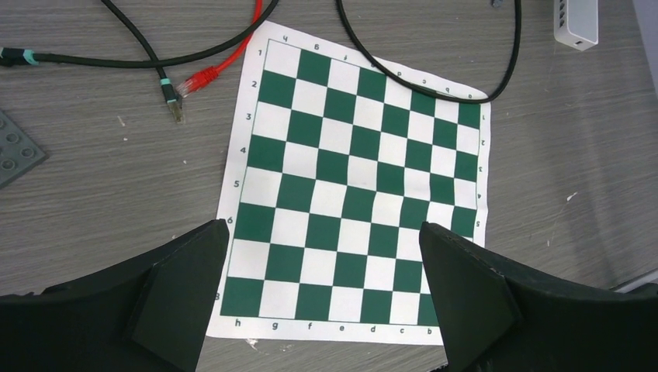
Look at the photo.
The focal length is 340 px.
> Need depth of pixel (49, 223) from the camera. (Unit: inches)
Around 11.2 in
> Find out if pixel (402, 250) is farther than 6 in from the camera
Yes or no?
Yes
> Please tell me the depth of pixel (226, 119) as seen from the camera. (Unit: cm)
Around 34.6 cm
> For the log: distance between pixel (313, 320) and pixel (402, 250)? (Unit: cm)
Around 12.9 cm
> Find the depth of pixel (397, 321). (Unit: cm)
Around 38.3 cm
